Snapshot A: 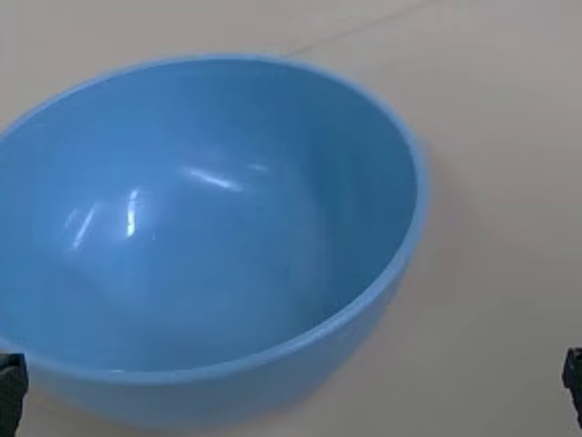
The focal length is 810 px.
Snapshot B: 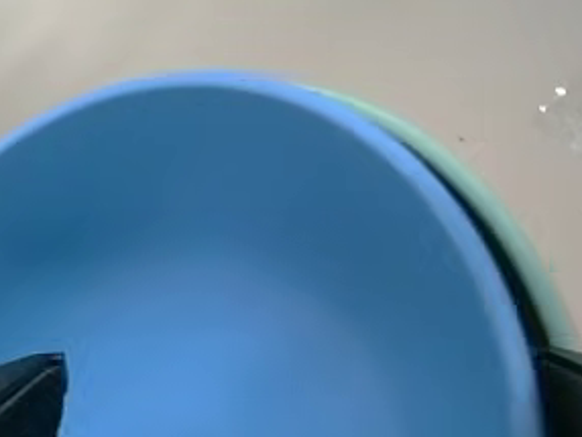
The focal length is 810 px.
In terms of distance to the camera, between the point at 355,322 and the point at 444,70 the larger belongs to the point at 444,70.
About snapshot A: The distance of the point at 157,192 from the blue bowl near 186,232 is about 2.0 centimeters.
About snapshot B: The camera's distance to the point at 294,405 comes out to 14.5 centimeters.
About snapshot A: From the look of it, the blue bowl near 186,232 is 28.1 centimeters from the camera.
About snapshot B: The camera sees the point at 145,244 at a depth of 15.4 centimeters.
